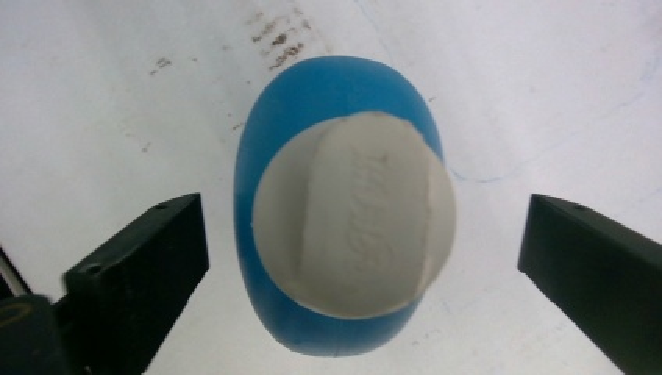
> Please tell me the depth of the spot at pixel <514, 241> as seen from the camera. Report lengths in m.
The spot at pixel <514, 241> sits about 0.253m away.
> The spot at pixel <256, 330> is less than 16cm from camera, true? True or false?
false
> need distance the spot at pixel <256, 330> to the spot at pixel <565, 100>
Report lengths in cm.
Roughly 28.2cm.
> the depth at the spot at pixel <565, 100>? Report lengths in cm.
Estimated at 24.6cm.
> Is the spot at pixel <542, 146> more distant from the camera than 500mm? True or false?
false
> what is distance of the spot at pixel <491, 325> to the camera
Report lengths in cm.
Depth: 25.8cm.
